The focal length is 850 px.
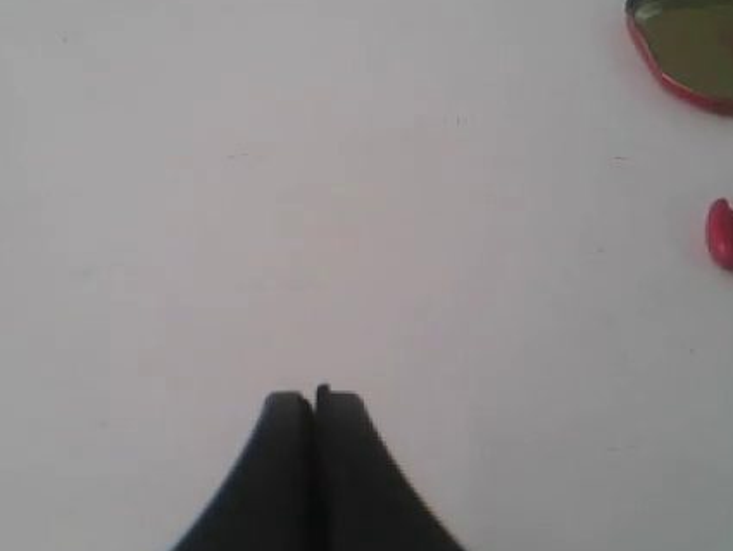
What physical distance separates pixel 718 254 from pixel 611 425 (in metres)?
0.08

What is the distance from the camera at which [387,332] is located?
27.0cm

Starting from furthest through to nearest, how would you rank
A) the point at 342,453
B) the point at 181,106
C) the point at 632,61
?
the point at 632,61, the point at 181,106, the point at 342,453

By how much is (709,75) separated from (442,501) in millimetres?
222

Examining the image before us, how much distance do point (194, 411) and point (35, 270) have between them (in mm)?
80

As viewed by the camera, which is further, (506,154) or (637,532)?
(506,154)

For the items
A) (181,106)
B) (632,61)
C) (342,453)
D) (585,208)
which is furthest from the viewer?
(632,61)

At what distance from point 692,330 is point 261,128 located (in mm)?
169

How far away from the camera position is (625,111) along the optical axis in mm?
346

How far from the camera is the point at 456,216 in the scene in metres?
0.30

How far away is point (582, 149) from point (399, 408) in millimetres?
137

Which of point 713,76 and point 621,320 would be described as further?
point 713,76

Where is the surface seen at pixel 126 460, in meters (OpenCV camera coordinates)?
(-0.067, 0.052, 0.238)

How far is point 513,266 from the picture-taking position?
29.0 cm

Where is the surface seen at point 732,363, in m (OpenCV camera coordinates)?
(0.110, 0.026, 0.271)

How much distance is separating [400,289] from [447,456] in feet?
0.20

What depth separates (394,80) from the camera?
352 millimetres

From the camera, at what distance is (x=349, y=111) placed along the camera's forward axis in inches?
13.32

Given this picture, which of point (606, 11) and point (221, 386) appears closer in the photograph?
point (221, 386)

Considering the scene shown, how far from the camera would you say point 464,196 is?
1.019 feet

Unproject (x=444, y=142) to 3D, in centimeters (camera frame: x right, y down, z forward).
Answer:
(3.0, -5.1, 32.9)

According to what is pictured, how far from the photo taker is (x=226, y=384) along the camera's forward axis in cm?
25.5

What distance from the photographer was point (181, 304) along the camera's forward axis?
0.895 feet
